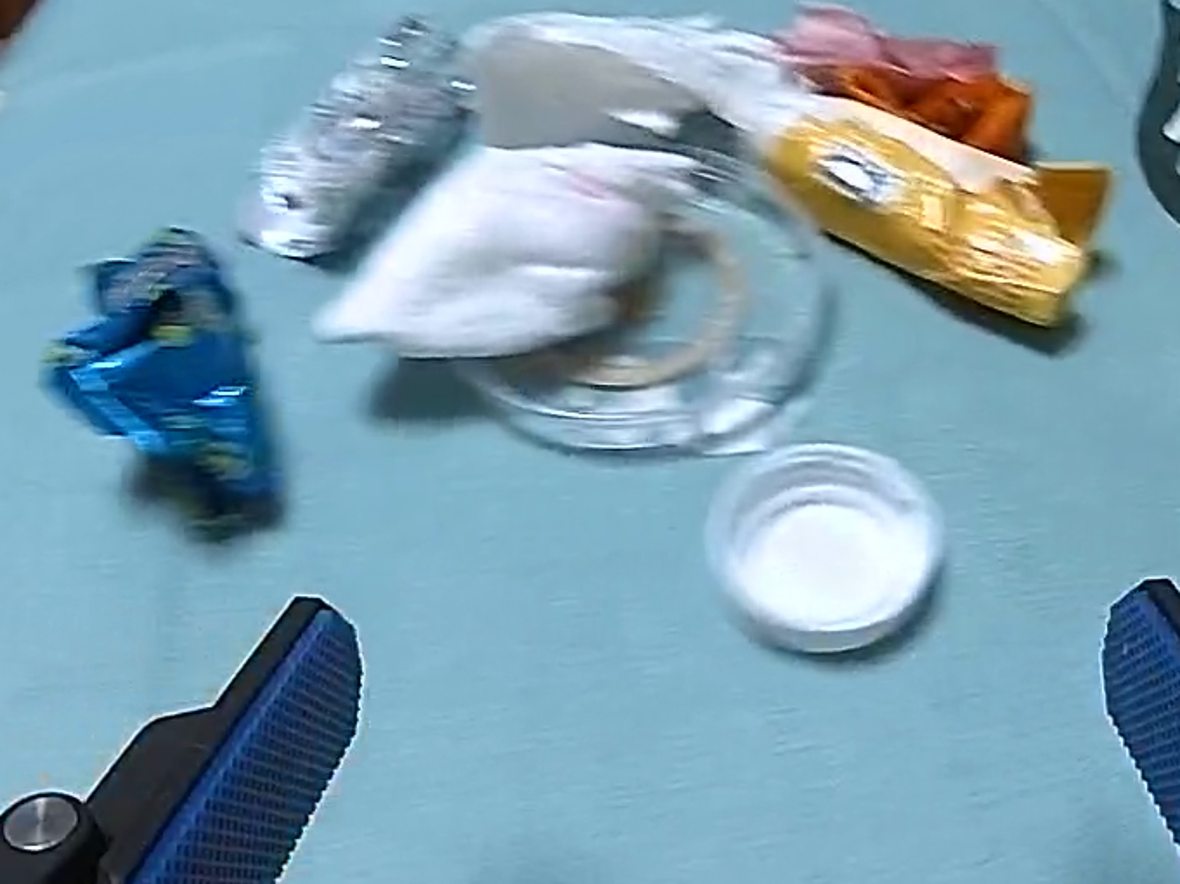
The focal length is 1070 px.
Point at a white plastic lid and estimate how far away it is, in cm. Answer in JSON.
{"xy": [822, 538], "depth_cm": 20.1}
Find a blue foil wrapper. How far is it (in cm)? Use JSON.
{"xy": [158, 373], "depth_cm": 18.7}
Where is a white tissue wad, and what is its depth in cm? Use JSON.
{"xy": [515, 255], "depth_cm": 21.8}
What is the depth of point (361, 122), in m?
0.26
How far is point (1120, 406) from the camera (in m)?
0.23
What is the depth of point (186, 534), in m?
0.20
